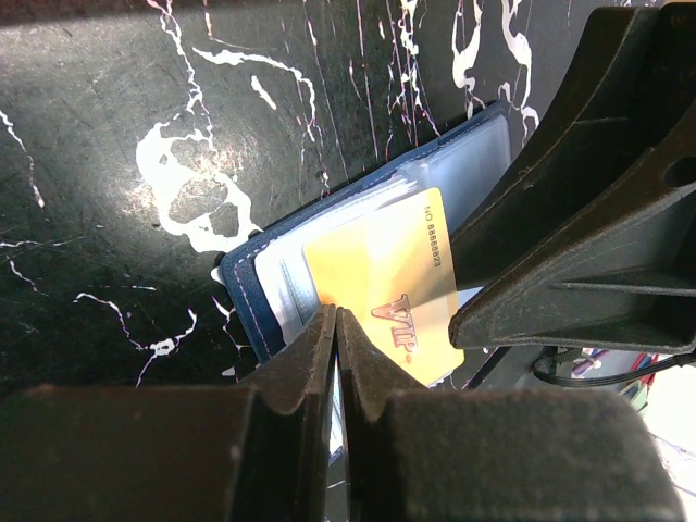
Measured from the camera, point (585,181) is 6 inches away.
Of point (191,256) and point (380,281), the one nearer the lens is point (191,256).
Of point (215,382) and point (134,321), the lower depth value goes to point (134,321).
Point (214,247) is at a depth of 5 inches.
